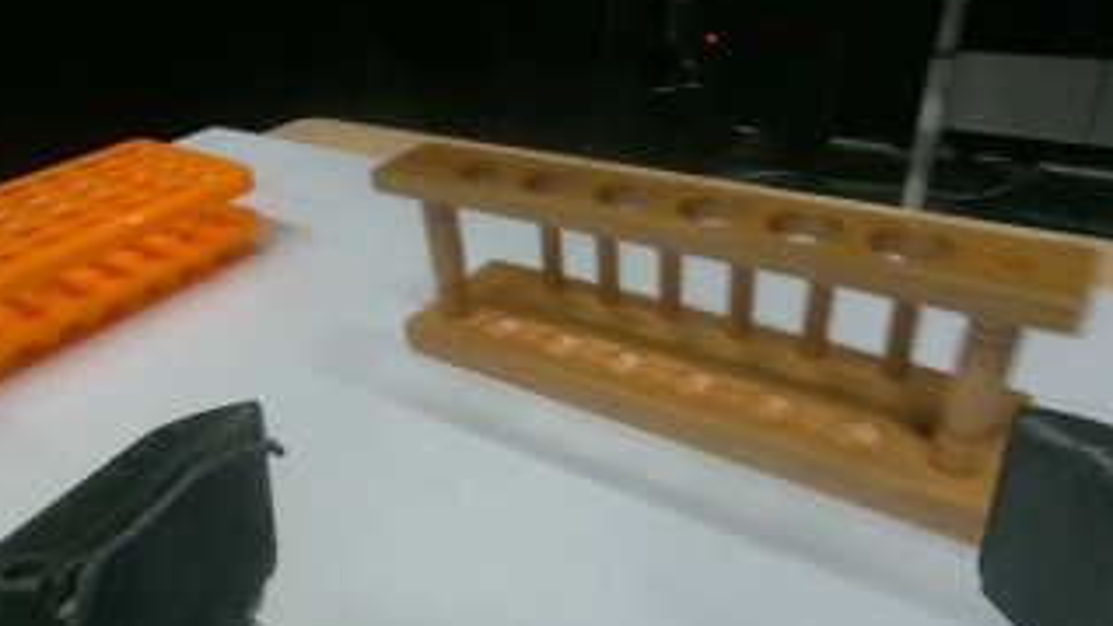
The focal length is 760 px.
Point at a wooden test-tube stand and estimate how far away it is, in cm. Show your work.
Location: (866, 424)
Endpoints: (665, 431), (747, 185)
Apparent size = sqrt((747 - 665)**2 + (431 - 185)**2) = 259 px
Actual size ~ 9.1 cm
Distance = focal length * actual size / apparent size = 760 * 9.1 / 259 = 26.7 cm
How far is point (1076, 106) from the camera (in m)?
1.41
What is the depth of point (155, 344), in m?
0.37
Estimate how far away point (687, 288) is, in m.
0.37
